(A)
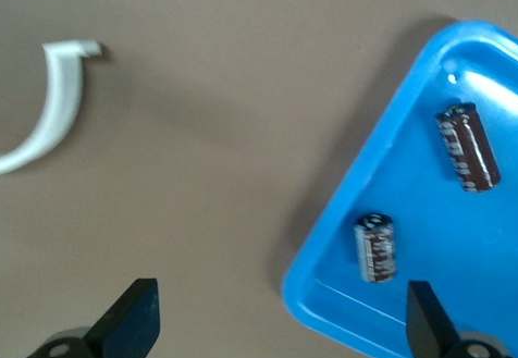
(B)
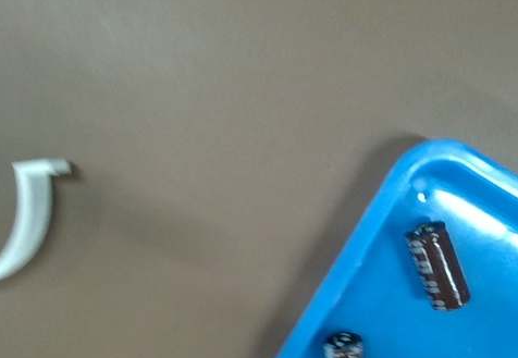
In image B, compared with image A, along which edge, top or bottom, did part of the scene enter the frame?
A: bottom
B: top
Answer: B
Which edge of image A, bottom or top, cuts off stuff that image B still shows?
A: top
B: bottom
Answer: A
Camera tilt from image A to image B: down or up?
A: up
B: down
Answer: A
